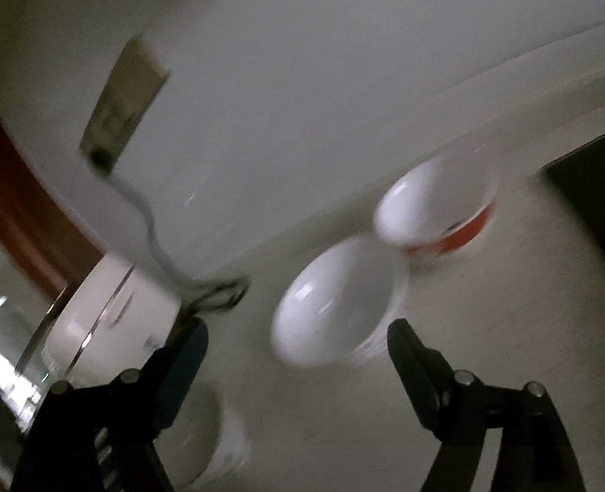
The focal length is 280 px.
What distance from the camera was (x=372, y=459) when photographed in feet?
0.44

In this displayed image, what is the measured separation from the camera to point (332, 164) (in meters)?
0.32

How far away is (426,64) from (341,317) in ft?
0.88

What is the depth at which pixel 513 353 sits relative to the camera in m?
0.12

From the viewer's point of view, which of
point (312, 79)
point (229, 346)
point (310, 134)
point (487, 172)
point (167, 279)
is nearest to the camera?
point (487, 172)

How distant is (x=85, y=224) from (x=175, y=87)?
16.46 inches

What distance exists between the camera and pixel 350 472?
135mm

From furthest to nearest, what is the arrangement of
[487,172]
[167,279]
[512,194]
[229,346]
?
[167,279]
[229,346]
[512,194]
[487,172]

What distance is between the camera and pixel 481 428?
0.05 metres

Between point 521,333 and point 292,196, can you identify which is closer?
point 521,333

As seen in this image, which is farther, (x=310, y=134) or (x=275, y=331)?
(x=310, y=134)

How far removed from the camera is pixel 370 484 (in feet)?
0.39

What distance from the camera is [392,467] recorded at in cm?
12.3

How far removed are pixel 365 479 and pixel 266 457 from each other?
0.09 m

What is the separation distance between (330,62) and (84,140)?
41.5 centimetres

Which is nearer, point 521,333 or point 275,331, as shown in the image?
point 521,333

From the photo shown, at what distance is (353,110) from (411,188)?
0.11 meters

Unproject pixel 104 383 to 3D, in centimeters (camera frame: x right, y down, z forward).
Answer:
(-29.4, 20.3, 29.4)

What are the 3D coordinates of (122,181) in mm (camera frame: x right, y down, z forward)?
(-305, -112, 389)

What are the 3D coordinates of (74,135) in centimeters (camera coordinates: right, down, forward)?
(-40.4, -20.2, 33.6)

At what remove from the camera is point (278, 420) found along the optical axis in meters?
0.20

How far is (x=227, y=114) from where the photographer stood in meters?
0.30

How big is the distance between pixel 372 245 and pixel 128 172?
0.40 metres
